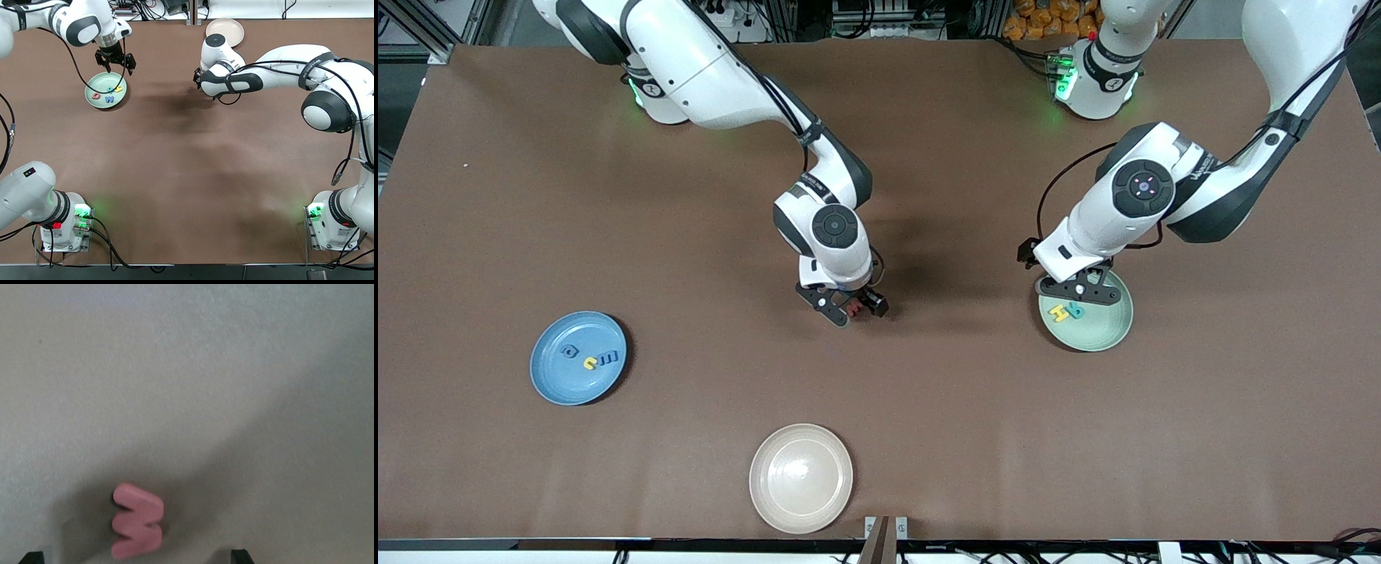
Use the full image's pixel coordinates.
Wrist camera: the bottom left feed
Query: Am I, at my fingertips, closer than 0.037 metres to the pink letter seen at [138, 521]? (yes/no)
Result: yes
